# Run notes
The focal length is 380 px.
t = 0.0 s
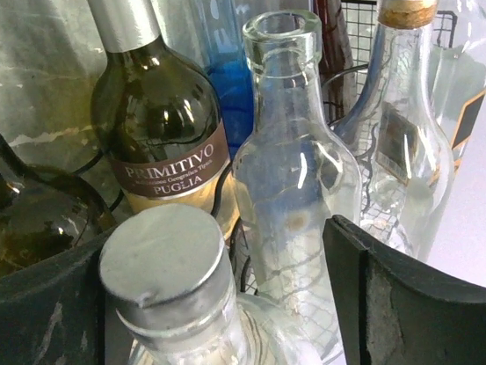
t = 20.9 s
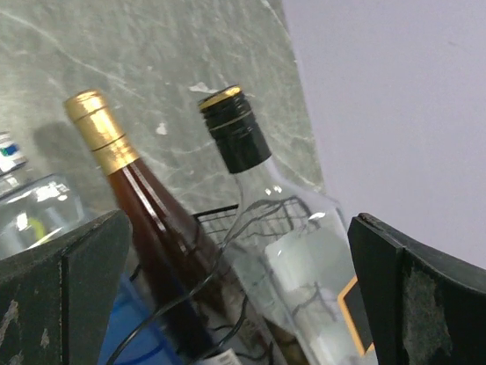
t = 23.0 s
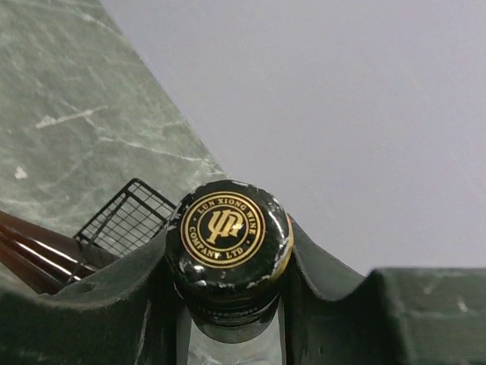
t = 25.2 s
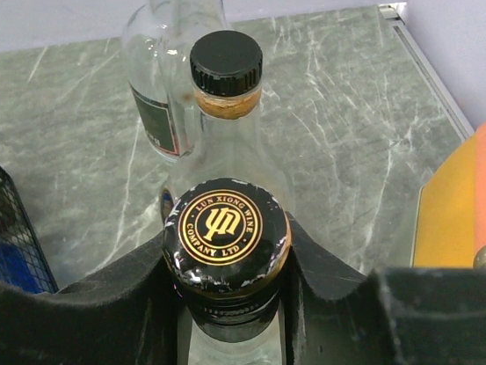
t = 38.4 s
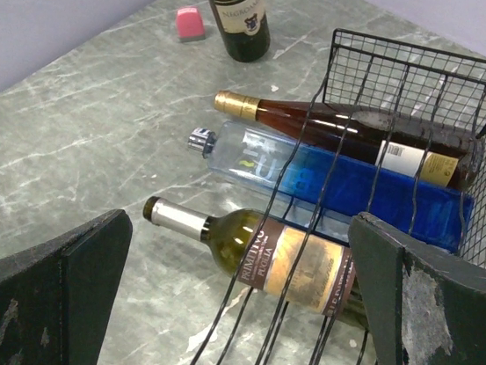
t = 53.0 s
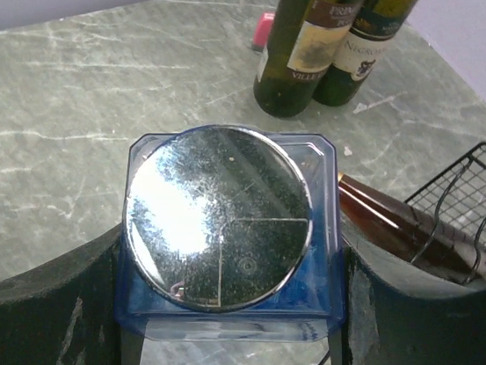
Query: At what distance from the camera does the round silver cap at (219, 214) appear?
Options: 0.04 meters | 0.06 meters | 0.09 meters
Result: 0.09 meters
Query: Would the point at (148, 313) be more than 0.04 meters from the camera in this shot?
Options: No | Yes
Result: Yes
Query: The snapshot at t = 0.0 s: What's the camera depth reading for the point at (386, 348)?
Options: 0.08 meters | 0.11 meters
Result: 0.08 meters
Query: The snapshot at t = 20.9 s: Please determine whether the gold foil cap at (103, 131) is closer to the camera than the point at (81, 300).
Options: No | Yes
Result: No
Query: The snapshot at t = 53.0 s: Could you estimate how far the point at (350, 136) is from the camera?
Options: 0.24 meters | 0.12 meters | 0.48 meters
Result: 0.48 meters
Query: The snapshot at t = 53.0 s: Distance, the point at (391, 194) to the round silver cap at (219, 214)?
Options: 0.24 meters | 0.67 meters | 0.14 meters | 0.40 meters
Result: 0.40 meters
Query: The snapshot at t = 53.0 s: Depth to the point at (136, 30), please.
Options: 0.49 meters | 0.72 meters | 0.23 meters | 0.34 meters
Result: 0.49 meters
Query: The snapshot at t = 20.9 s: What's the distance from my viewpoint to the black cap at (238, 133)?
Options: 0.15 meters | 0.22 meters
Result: 0.22 meters
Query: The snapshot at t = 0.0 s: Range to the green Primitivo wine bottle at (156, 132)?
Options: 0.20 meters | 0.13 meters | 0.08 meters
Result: 0.20 meters
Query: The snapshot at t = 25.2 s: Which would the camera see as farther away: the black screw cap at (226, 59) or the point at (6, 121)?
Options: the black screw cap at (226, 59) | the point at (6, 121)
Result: the point at (6, 121)
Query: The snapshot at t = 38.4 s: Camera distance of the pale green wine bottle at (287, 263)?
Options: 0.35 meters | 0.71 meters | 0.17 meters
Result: 0.35 meters
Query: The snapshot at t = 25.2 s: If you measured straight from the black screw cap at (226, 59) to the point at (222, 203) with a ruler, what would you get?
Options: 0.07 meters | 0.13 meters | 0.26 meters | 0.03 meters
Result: 0.07 meters
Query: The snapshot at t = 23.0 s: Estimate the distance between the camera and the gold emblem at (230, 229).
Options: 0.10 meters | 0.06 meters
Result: 0.10 meters
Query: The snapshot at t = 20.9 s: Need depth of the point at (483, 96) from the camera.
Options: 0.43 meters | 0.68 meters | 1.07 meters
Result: 0.43 meters
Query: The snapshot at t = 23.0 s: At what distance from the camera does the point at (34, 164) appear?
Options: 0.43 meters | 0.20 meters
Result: 0.43 meters
